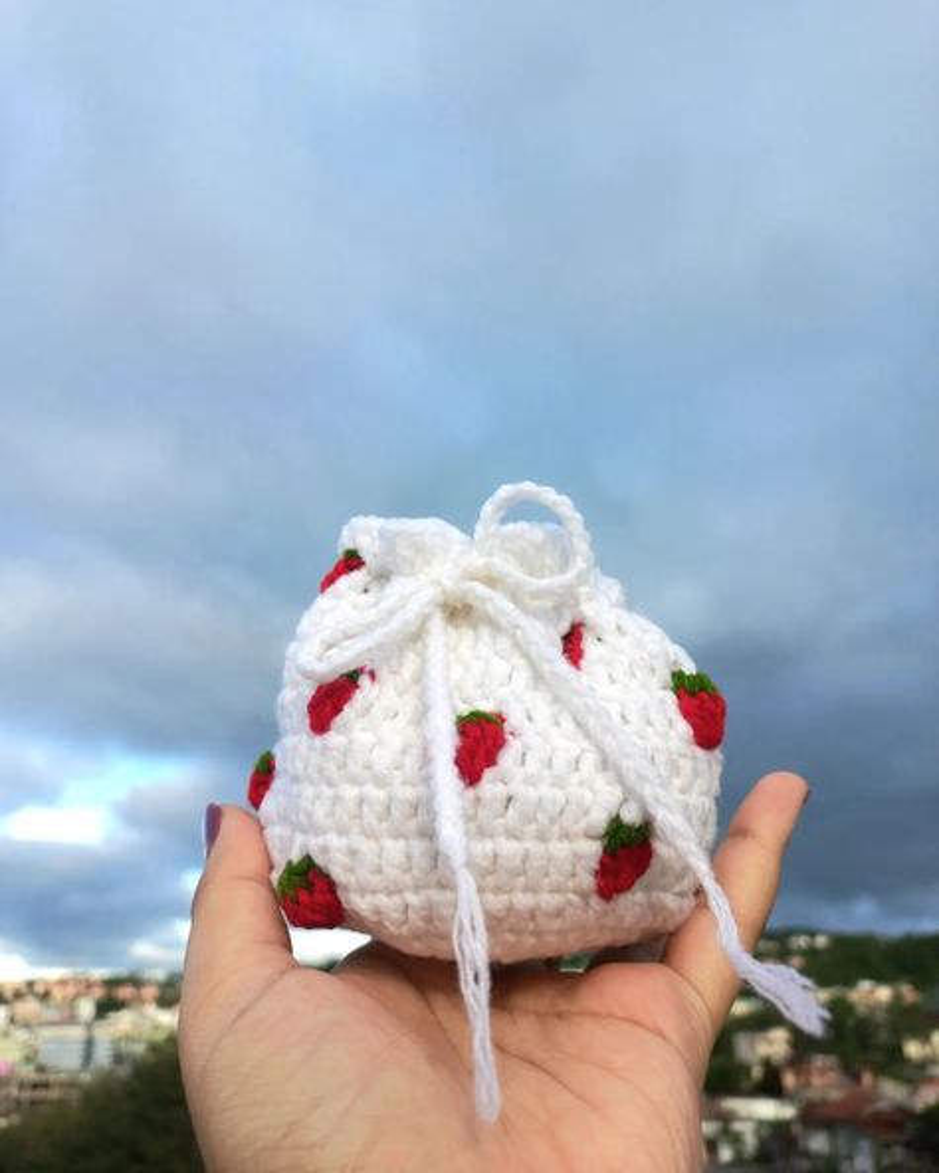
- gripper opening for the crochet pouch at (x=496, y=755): 8.2 centimeters
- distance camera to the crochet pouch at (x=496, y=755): 32.0 centimeters
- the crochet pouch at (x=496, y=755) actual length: 12.0 centimeters
